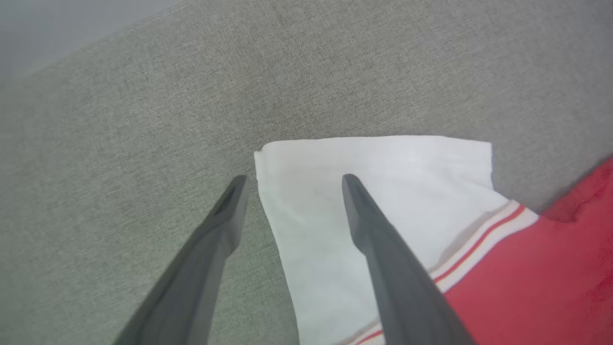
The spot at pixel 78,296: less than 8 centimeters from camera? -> no
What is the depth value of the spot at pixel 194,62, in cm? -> 13.5 centimeters
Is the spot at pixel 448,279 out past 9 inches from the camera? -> no
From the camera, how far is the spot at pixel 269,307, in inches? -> 5.2 inches
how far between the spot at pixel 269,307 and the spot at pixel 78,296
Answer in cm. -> 10.9 centimeters
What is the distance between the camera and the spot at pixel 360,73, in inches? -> 5.5 inches
